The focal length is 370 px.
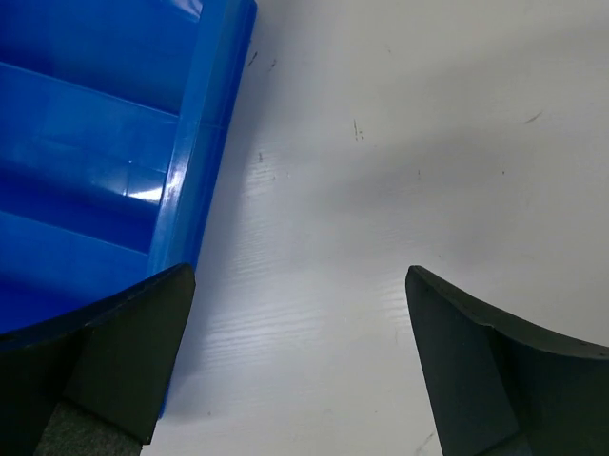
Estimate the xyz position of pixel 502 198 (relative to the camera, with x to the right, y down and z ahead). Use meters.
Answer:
(0.138, -0.020, 0.269)

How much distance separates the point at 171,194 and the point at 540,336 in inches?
6.58

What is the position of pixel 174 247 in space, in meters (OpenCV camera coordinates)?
(-0.076, 0.012, 0.204)

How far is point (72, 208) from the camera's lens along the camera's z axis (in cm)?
26.1

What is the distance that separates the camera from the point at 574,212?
27.0 cm

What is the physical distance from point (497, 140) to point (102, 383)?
268 millimetres

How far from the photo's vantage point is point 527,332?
0.268 feet

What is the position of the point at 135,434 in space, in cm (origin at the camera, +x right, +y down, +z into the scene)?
(-4.9, 5.8, 10.3)

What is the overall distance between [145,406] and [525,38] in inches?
11.63

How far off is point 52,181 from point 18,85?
68 mm

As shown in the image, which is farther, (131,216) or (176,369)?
(176,369)

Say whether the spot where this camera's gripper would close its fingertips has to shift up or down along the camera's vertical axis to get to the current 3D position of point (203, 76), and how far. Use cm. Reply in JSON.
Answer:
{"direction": "up", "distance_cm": 9.0}

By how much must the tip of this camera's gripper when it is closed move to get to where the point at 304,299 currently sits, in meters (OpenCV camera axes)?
(0.000, 0.038, 0.139)

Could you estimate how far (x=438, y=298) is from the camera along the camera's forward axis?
4.37 inches

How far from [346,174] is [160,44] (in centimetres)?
15.4

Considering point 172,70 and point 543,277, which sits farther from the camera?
point 543,277

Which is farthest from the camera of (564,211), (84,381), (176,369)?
(176,369)

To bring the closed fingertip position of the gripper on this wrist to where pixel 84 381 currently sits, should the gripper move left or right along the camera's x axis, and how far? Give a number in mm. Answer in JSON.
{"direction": "left", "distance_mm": 44}

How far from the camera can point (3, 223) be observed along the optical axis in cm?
27.6

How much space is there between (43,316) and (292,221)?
197 mm

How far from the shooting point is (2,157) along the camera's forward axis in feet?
0.872

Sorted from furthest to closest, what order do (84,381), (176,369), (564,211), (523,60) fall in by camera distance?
(176,369)
(564,211)
(523,60)
(84,381)

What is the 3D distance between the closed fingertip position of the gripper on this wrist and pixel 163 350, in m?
0.056

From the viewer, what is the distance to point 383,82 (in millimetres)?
254

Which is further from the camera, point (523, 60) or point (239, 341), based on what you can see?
point (239, 341)

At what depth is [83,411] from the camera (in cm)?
8.0

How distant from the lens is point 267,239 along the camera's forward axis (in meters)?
0.278
